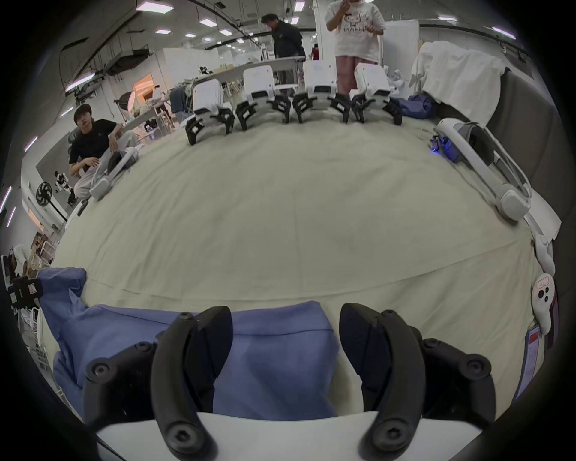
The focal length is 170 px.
Which has the larger depth value, the surface at [373, 225] or the surface at [368, 125]? Answer: The surface at [368, 125]
Which has the larger depth value, the surface at [323, 215] or the surface at [341, 283]? Answer: The surface at [323, 215]
Which has the larger depth value, the surface at [249, 240] or the surface at [248, 279]? Answer: The surface at [249, 240]
What's the straight distance from the surface at [323, 215] over to the surface at [373, 225]? Answer: 58 millimetres
